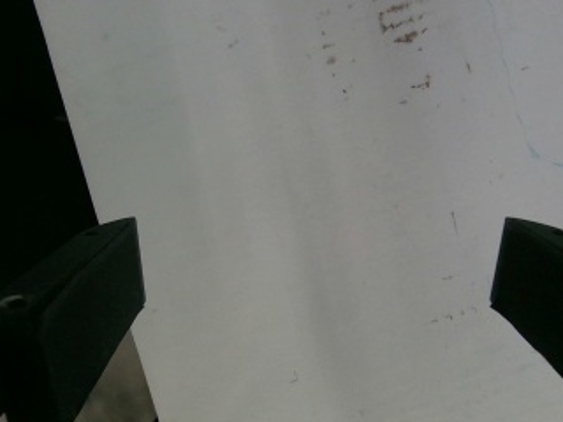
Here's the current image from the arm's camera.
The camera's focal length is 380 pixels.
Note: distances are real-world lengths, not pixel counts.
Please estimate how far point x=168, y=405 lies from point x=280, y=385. ~81 mm
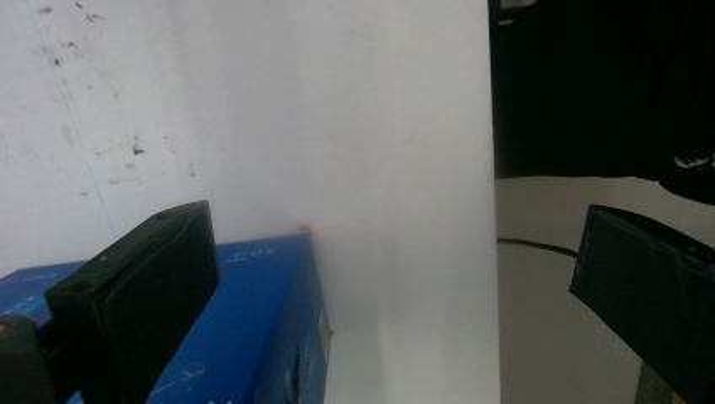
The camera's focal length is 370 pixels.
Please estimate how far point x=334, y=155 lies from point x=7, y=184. ~250 mm
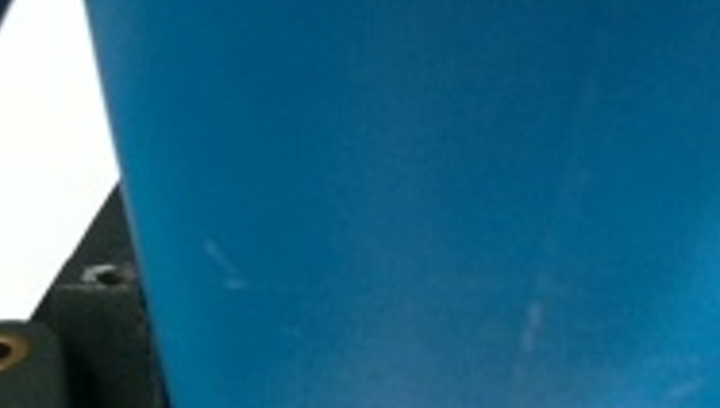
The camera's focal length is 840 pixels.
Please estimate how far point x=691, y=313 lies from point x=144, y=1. ~42 mm
